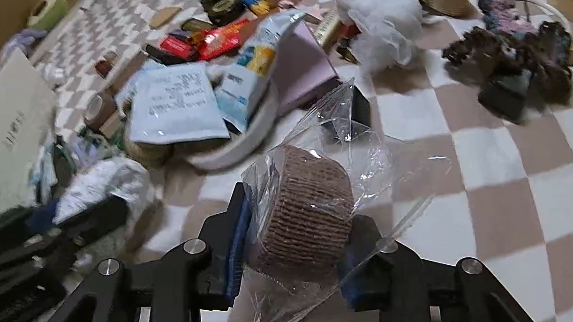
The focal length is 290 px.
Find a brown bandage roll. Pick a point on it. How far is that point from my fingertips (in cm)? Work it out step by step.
Where the fingertips would meet: at (292, 198), depth ≈ 12.9 cm
Brown bandage roll: at (304, 234), depth ≈ 7.5 cm
Forward = object depth − fingertip depth = 7.5 − 12.9 = -5.4 cm
Right of the fingertips ≈ 0.3 cm
Down from the fingertips ≈ -0.5 cm
Straight-line distance = √(forward² + right² + down²) = √((-5.4)² + 0.3² + (-0.5)²) = 5.4 cm
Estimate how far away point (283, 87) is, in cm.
20.1
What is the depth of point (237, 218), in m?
0.09
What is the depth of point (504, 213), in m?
0.11
